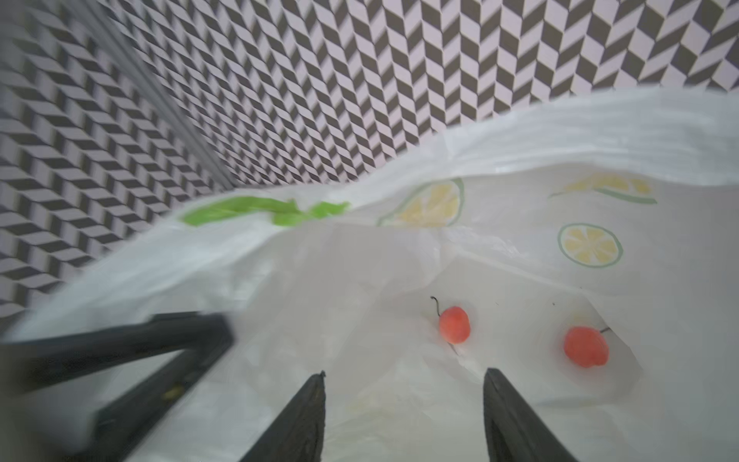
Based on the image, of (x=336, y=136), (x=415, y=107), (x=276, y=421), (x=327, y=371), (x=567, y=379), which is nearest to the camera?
(x=276, y=421)

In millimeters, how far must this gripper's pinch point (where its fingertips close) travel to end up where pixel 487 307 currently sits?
281

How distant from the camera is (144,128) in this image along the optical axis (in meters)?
0.55

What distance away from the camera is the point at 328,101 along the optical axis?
44.1cm

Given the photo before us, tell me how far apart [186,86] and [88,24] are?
151 millimetres

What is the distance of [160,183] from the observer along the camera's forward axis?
589 mm

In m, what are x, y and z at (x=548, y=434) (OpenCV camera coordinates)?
(0.039, 0.044, 0.062)

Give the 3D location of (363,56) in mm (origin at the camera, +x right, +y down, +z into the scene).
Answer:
(-29, -243, 372)

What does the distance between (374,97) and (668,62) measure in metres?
0.35

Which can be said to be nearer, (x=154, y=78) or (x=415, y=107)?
(x=415, y=107)

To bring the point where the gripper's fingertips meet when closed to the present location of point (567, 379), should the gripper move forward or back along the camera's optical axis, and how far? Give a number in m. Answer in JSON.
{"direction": "forward", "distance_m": 0.182}

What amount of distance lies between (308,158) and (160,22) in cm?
29.8

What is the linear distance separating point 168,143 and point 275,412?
2.020ft

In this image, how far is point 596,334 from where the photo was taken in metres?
0.28

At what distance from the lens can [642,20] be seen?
10.65 inches

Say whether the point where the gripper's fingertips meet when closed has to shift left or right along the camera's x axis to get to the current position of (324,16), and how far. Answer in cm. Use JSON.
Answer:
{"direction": "left", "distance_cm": 8.0}

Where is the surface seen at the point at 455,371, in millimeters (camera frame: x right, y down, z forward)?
(84, 148, 304)

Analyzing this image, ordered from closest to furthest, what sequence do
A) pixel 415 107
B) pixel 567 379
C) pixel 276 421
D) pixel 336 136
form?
pixel 276 421 < pixel 567 379 < pixel 415 107 < pixel 336 136

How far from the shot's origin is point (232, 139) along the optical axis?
57.4 cm

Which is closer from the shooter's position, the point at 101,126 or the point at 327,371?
the point at 327,371

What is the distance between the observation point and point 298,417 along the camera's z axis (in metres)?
0.07

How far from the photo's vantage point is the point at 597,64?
12.05 inches

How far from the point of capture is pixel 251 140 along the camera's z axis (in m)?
0.56

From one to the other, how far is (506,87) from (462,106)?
6.0 cm

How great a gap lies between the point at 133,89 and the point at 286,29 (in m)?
0.39

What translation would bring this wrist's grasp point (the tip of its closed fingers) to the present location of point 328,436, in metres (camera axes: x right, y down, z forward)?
(-0.060, 0.152, 0.185)

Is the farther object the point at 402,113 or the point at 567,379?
the point at 402,113
